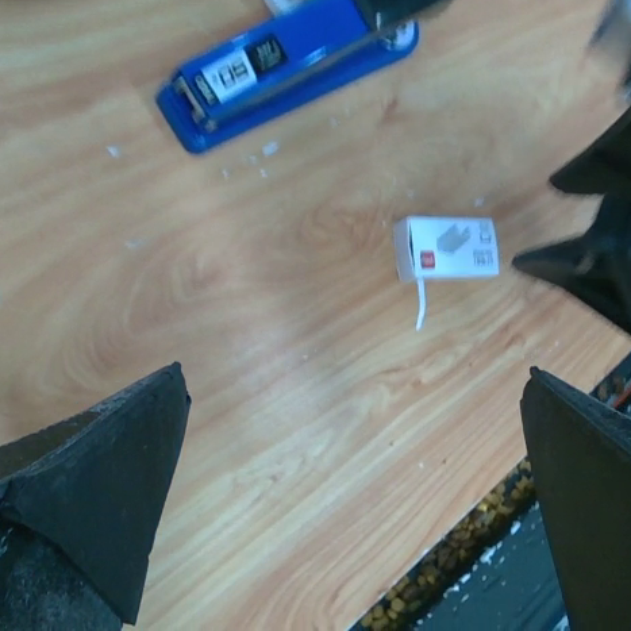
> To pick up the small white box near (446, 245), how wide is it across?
33 mm
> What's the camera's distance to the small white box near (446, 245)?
It's 299 mm away.
